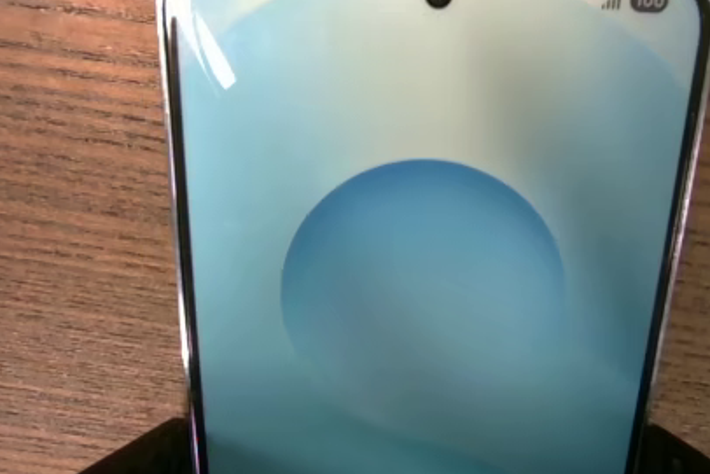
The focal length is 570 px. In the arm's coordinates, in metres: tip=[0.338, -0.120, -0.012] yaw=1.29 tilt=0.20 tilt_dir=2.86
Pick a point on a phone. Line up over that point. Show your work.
Phone: at (438, 98)
Where the gripper would land: (414, 451)
Error right in the image ≈ 0.002 m
Error up in the image ≈ 0.058 m
Image right, in the arm's axes = (cos(yaw), sin(yaw)) = (cos(1.29), sin(1.29)) = (0.277, 0.961)
Image up, in the arm's axes = (-sin(yaw), cos(yaw)) = (-0.961, 0.277)
Move = error right × image right + error up × image up = 0.002 × (0.277, 0.961) + 0.058 × (-0.961, 0.277) = (-0.055, 0.018) m
Target = tip + move = (0.338, -0.120) + (-0.055, 0.018) = (0.283, -0.102) m
Length of the move = √((-0.055)² + 0.018²) = 0.058 m
Already lined up (within 0.02 m)? 0.058 ≥ 0.02, so no
